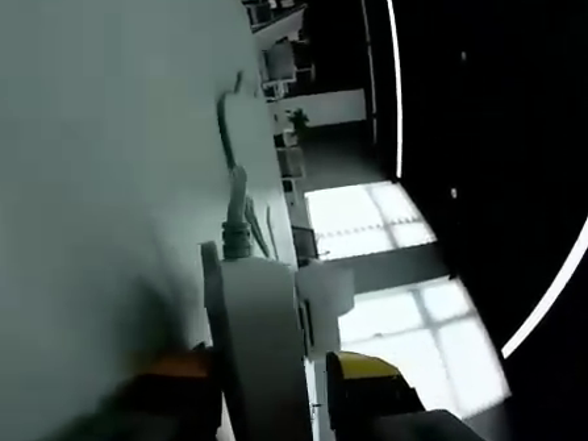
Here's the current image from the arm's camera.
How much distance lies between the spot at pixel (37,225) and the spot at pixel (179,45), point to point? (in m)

0.164 meters

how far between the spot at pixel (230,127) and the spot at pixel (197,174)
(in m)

0.135 meters

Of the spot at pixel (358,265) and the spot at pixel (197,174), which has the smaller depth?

the spot at pixel (197,174)

